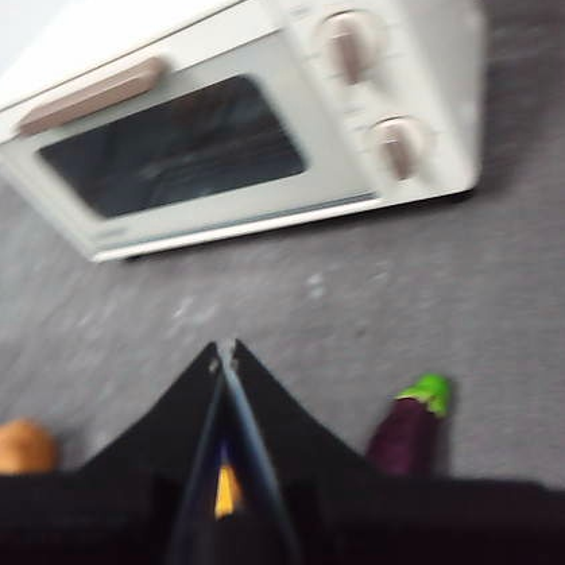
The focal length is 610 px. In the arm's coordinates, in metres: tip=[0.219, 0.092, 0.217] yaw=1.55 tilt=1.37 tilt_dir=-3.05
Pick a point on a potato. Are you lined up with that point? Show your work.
Potato: pixel (10, 448)
Going straight down, the gripper lands: below the picture
Error right in the picture ≈ -0.247 m
Error up in the picture ≈ 0.166 m
Picture right, in the arm's axes = (cos(yaw), sin(yaw)) = (cos(1.55), sin(1.55)) = (0.021, 1.000)
Picture up, in the arm's axes = (-sin(yaw), cos(yaw)) = (-1.000, 0.021)
Move = error right × picture right + error up × picture up = -0.247 × (0.021, 1.000) + 0.166 × (-1.000, 0.021) = (-0.171, -0.244) m
Target = tip + move = (0.219, 0.092) + (-0.171, -0.244) = (0.048, -0.152) m
Distance to move = √((-0.171)² + (-0.244)²) = 0.298 m
Lined up (within 0.02 m)? 0.298 ≥ 0.02, so no
